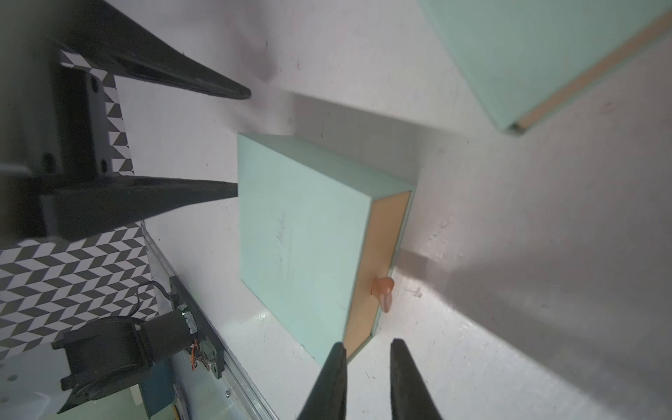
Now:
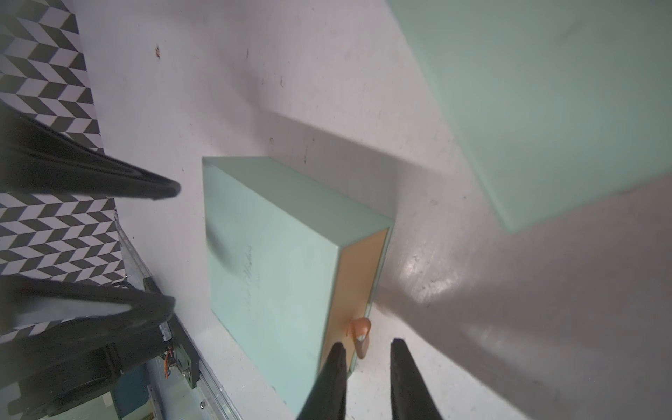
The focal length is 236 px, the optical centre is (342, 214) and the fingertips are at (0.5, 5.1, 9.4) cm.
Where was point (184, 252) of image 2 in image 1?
[209, 246]
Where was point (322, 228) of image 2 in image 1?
[353, 182]
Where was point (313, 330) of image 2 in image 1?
[345, 280]
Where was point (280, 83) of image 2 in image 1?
[297, 67]
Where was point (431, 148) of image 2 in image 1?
[437, 102]
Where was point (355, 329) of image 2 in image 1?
[379, 287]
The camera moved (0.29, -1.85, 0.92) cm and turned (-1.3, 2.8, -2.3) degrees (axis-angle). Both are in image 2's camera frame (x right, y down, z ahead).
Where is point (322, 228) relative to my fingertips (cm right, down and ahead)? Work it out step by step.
Match in image 1: (353, 182)
Lens distortion: small
With the camera's turn undone = (353, 182) rotated by (1.3, -2.8, 2.3) degrees = (343, 177)
Shift in y = 177 − 228 = -51 px
Pixels from centre = 177 − 214 = -37 px
Depth = (focal length × move down − pixels from centre × move ahead) ÷ shift = (236 × (-1.85) − (-37) × 0.92) ÷ (-51) = (-436.6 − (-34.04)) ÷ (-51) = -402.56 ÷ (-51) = 7.9 cm
Right of the camera = (x − centre x) × depth ÷ focal length = (322 − 342) × 7.9 ÷ 236 = -0.7 cm
Down from the camera = (y − centre y) × depth ÷ focal length = (228 − 214) × 7.9 ÷ 236 = 0.5 cm
From the fingertips = (right, down, depth) − fingertips = (-0.7, 0.5, 7.9) − (0.5, 5.1, 9.4) = (-1.2, -4.6, -1.5) cm
Between the fingers? no
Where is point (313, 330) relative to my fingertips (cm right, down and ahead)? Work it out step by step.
Match in image 1: (345, 280)
Lens distortion: small
With the camera's turn undone = (345, 280) rotated by (1.3, -2.8, 2.3) degrees = (331, 274)
Shift in y = 274 − 330 = -56 px
Pixels from centre = 274 − 214 = 60 px
Depth = (focal length × move down − pixels from centre × move ahead) ÷ shift = (236 × (-1.85) − 60 × 0.92) ÷ (-56) = (-436.6 − 55.2) ÷ (-56) = -491.8 ÷ (-56) = 8.8 cm
Right of the camera ≈ -1.1 cm
Down from the camera ≈ 4.0 cm
From the fingertips = (right, down, depth) − fingertips = (-1.1, 4.0, 8.8) − (0.5, 5.1, 9.4) = (-1.6, -1.1, -0.6) cm
Between the fingers? maybe
